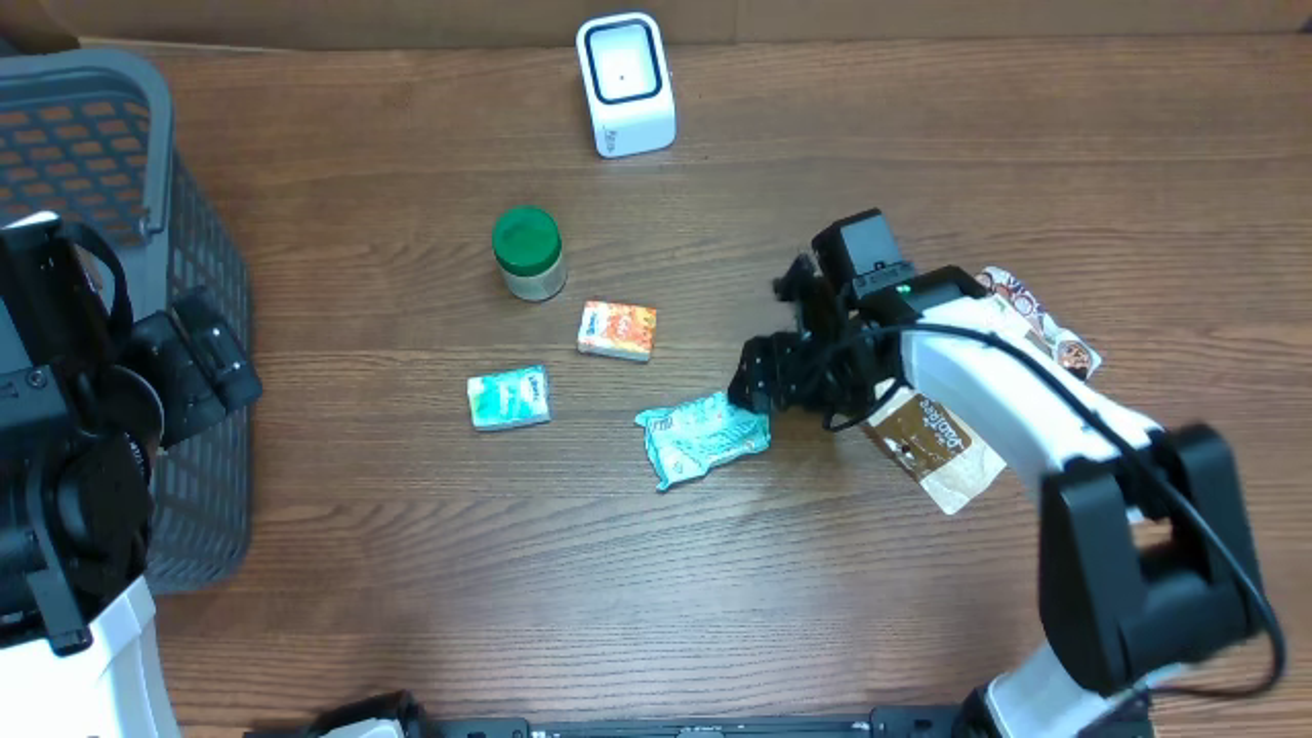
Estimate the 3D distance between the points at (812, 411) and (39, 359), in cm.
58.3
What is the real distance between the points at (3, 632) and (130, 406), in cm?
12.3
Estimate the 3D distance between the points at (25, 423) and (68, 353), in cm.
3.3
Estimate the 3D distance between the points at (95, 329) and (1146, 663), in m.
0.50
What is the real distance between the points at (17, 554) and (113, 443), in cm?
5.7
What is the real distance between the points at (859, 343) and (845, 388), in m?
0.11
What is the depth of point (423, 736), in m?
0.69
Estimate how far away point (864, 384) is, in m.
0.75
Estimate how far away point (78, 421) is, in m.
0.36
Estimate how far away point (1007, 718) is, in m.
0.66
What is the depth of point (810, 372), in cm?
78.0
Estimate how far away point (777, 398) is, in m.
0.78
